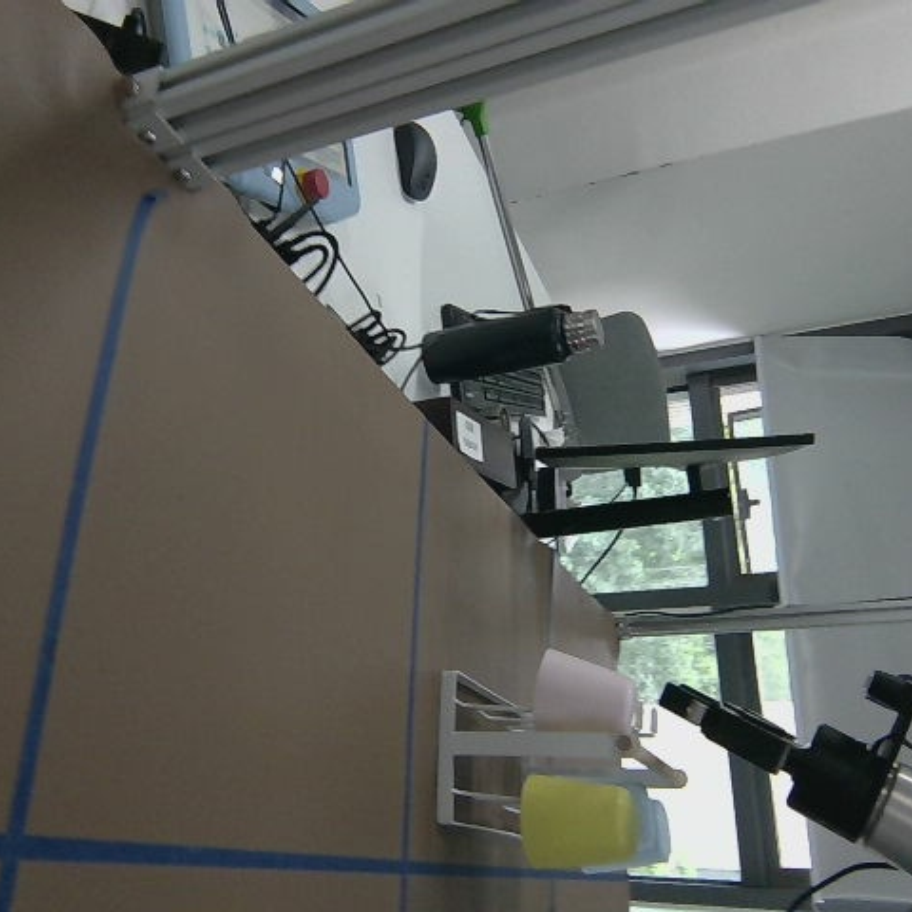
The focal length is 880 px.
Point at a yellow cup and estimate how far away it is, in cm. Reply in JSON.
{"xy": [576, 821], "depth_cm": 74.2}
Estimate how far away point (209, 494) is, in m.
0.522
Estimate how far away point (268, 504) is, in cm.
57.1
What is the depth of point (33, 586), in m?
0.404
